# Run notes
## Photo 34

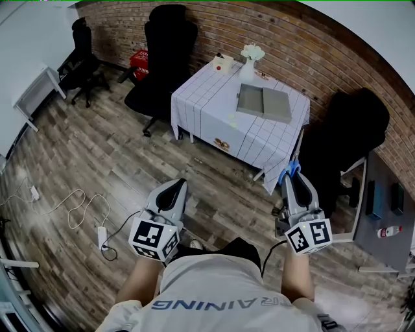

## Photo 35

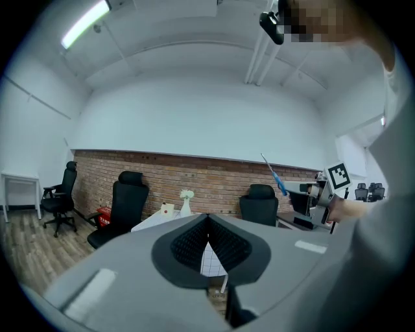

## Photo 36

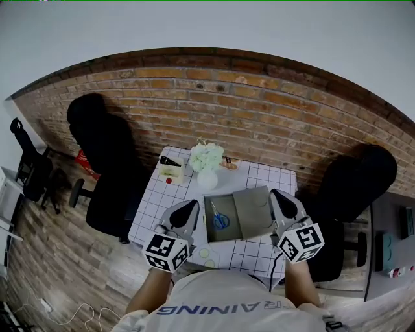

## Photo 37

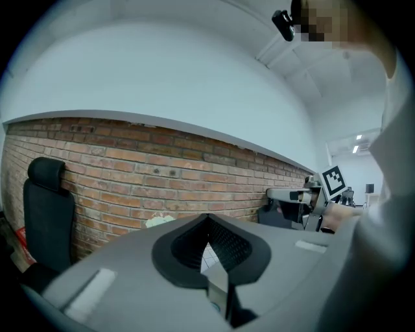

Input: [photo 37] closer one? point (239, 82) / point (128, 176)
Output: Looking at point (239, 82) and point (128, 176), the camera sits closer to point (128, 176).
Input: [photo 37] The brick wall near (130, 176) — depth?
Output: The distance between the camera and the brick wall near (130, 176) comes out to 423 mm.
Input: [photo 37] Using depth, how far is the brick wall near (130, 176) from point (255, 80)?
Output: The vector from the brick wall near (130, 176) to point (255, 80) has a length of 1231 mm.
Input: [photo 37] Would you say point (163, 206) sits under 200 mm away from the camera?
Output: no
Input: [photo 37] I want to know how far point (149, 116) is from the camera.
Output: The camera is separated from point (149, 116) by 363 mm.
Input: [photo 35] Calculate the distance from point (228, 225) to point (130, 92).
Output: Between point (228, 225) and point (130, 92), the distance is 2270 mm.
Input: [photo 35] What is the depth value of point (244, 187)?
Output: The distance from the camera to point (244, 187) is 1180 mm.
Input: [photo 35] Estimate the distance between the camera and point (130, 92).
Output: The scene depth at point (130, 92) is 1246 mm.
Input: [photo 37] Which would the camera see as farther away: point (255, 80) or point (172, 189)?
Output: Checking point (255, 80) against point (172, 189), the farther from the camera turns out to be point (255, 80).
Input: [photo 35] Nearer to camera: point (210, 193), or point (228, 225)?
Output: When point (210, 193) and point (228, 225) are compared by distance to the camera, the closer is point (228, 225).
